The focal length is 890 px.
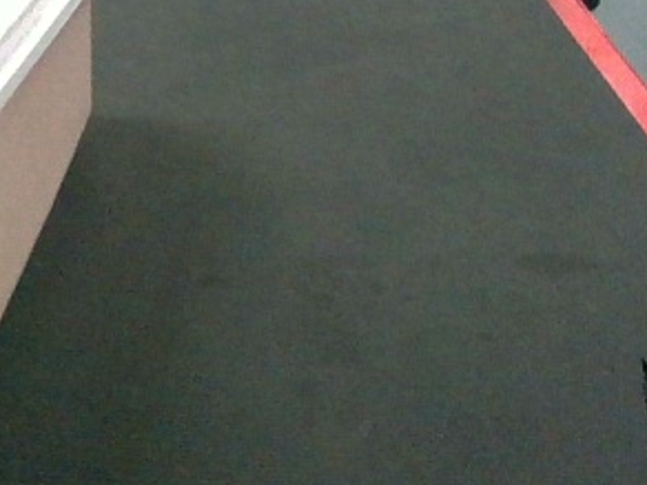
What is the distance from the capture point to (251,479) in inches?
14.36

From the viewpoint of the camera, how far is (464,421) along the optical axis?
1.312ft

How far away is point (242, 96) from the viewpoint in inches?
24.90

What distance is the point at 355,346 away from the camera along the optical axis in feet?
1.411

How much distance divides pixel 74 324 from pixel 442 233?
0.691 ft

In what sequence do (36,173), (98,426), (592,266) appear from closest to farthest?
(98,426)
(36,173)
(592,266)

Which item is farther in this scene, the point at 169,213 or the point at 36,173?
the point at 169,213

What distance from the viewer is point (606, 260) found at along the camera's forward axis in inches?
19.83

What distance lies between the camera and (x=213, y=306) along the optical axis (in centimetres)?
44.4

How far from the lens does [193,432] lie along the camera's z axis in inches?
14.94

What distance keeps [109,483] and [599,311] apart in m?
0.257

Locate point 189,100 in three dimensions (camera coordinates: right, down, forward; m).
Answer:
(-0.096, -0.101, 0.623)

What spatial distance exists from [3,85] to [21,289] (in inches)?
6.46

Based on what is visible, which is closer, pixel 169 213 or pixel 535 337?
pixel 535 337

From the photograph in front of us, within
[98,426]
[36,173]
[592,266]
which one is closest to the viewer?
[98,426]

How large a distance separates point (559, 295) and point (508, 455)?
0.116 meters

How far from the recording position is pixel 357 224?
1.679 feet

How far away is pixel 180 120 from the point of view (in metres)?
0.597

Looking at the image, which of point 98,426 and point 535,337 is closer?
point 98,426

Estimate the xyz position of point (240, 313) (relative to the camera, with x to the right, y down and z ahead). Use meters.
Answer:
(-0.042, 0.035, 0.441)

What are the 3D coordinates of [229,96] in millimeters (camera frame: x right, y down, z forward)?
(-68, -105, 631)

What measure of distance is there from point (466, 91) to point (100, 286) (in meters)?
0.334

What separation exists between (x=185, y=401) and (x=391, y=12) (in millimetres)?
494
